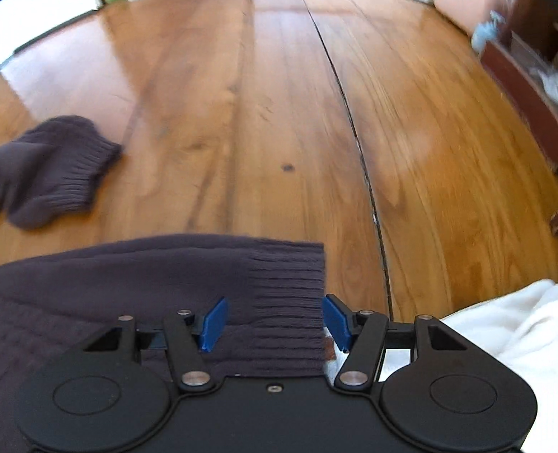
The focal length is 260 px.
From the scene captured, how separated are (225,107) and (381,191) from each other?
0.21 meters

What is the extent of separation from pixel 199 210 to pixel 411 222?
20.7cm

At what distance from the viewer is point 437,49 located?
0.42 m

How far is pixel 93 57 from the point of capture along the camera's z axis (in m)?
0.39

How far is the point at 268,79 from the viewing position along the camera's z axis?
1.067 ft

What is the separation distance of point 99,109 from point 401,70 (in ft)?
1.61

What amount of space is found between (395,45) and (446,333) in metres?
0.55

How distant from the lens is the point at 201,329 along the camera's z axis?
0.09 m

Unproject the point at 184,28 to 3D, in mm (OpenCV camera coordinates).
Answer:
(-192, -417, 412)

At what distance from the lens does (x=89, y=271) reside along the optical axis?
0.20 metres

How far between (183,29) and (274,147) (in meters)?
0.41

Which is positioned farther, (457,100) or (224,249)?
(457,100)

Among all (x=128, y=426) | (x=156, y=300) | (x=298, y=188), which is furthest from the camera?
(x=298, y=188)

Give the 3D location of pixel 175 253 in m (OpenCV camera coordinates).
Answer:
(-0.084, 0.021, 0.202)

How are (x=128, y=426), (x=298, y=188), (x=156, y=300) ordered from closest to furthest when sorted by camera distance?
1. (x=128, y=426)
2. (x=156, y=300)
3. (x=298, y=188)

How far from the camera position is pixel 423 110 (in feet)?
1.03

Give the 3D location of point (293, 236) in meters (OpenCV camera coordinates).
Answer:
(0.013, 0.009, 0.232)

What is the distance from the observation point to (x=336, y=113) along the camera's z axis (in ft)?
0.98

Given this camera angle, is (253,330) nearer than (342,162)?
Yes

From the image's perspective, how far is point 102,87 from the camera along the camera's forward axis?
332 mm

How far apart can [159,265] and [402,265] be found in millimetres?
211

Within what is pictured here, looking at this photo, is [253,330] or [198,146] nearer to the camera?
[253,330]

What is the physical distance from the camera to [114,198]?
249 millimetres
